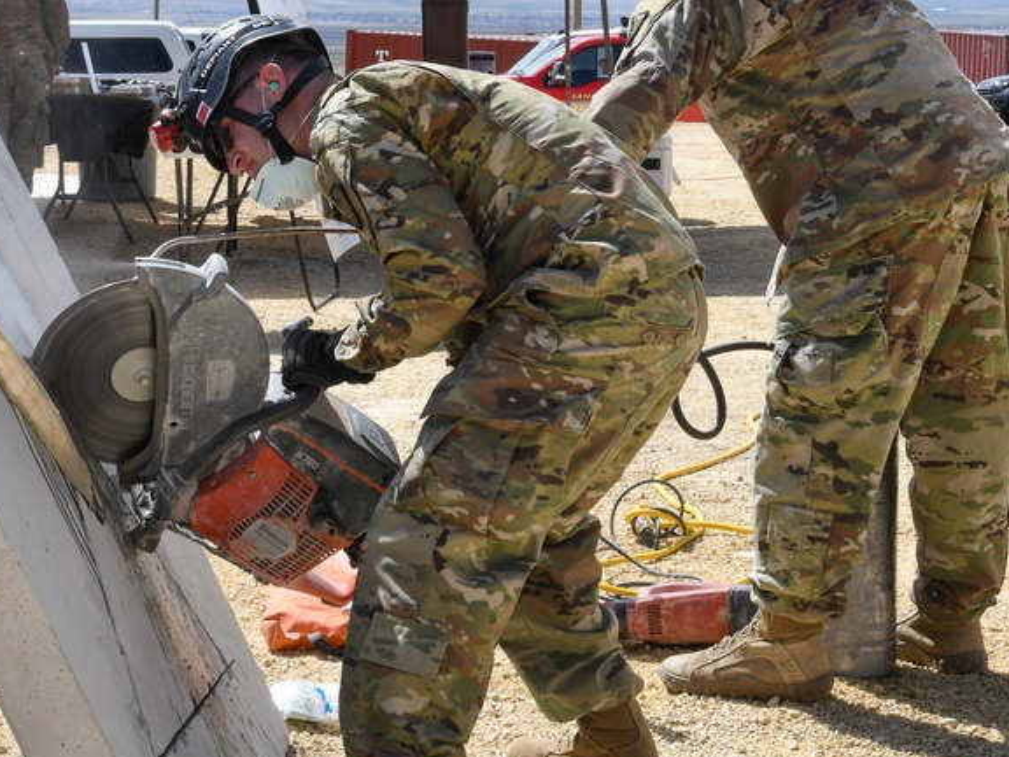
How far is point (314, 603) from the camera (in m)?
5.25
